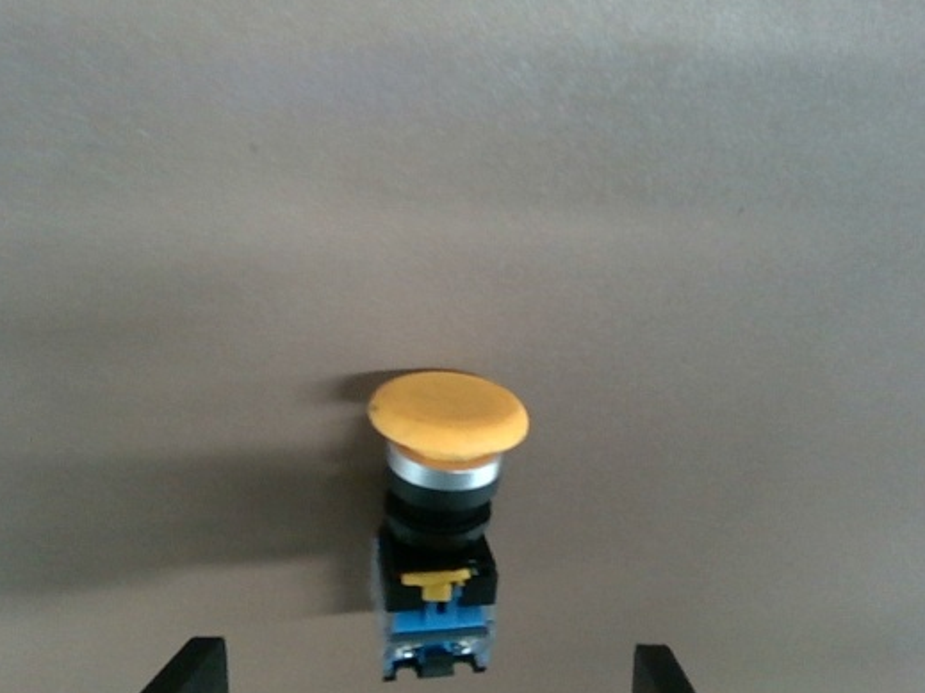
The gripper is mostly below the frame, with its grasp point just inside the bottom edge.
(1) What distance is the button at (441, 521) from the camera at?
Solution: approximately 16.9 centimetres
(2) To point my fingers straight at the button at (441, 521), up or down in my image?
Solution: up
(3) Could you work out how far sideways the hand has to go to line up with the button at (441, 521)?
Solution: 0.2 centimetres right
